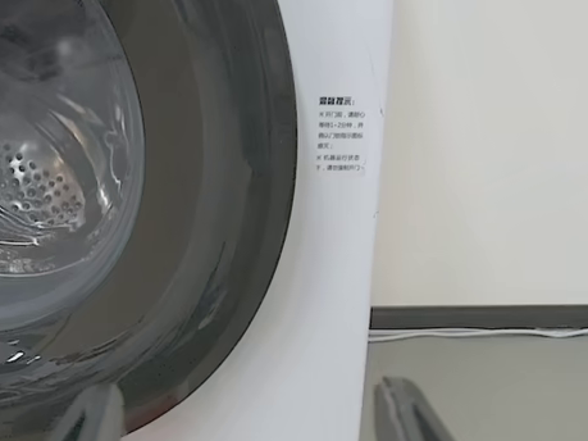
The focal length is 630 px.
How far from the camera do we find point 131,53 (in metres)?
0.404

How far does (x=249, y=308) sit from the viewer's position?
18.79 inches

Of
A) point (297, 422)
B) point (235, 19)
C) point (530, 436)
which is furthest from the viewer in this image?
point (530, 436)

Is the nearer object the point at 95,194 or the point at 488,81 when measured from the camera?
the point at 95,194

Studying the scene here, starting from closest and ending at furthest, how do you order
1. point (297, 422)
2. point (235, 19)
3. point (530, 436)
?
point (235, 19) < point (297, 422) < point (530, 436)

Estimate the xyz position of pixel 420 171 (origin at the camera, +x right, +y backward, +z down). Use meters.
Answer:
(0.206, -1.089, -0.076)

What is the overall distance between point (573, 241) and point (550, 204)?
0.088 m

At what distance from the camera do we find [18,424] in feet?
1.546

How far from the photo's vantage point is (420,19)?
1.000 m

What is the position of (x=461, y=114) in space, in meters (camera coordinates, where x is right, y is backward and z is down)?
(0.261, -1.062, -0.159)

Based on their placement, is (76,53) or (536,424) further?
(536,424)

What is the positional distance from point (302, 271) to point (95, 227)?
0.167m

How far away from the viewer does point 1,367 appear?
46.9cm

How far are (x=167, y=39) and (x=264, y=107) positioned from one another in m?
0.071

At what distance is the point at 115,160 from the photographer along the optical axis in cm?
48.9

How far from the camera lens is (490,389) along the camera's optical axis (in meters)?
1.018

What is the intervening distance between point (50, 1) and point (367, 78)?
0.707 ft

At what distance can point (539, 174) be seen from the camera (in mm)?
1114

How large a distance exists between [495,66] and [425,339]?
0.468 metres

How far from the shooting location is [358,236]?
0.497 meters

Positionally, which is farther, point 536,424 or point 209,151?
point 536,424

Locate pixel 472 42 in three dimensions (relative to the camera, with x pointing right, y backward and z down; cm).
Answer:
(26.1, -102.4, -25.6)

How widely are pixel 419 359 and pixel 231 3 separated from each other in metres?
0.829
